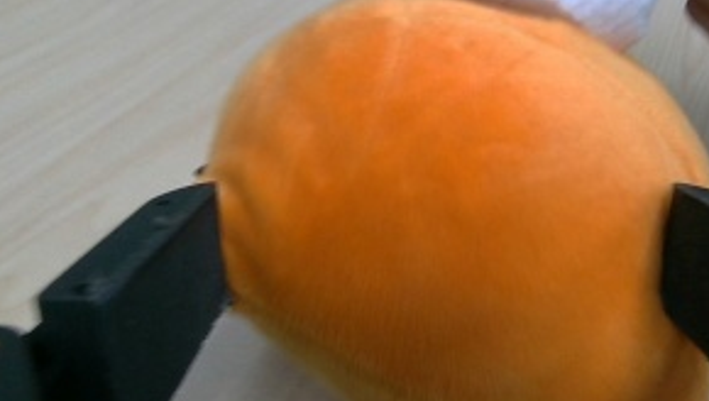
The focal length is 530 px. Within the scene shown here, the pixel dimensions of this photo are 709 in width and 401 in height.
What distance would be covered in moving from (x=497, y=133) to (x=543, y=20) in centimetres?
4.1

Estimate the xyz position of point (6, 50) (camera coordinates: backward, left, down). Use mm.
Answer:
(-273, 173, -76)

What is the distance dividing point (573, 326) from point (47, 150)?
0.732 feet

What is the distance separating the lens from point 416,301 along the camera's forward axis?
0.279 feet

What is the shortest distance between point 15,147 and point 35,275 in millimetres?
69

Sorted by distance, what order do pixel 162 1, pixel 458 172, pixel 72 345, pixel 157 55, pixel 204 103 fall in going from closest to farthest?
pixel 72 345, pixel 458 172, pixel 204 103, pixel 157 55, pixel 162 1

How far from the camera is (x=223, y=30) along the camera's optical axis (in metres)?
0.288

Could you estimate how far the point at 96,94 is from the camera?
9.99 inches

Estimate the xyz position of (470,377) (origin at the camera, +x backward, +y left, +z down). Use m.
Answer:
(-0.092, -0.020, 0.031)

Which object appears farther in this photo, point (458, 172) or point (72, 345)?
point (458, 172)

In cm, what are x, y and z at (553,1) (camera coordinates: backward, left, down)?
(-10.9, -4.3, -4.3)

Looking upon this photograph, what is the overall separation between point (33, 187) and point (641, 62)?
0.986ft

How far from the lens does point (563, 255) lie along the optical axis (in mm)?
83

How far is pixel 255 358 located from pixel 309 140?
9.7 cm

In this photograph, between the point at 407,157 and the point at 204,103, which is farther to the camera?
the point at 204,103

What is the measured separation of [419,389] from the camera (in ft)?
0.333

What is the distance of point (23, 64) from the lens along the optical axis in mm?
266

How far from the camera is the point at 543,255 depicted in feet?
0.271

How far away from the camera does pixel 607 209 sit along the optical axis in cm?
8.3

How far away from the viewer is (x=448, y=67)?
98 millimetres

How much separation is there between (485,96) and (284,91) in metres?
0.041

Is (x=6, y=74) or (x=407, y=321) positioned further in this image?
(x=6, y=74)

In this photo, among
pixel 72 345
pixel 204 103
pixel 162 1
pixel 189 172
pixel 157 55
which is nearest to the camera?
pixel 72 345
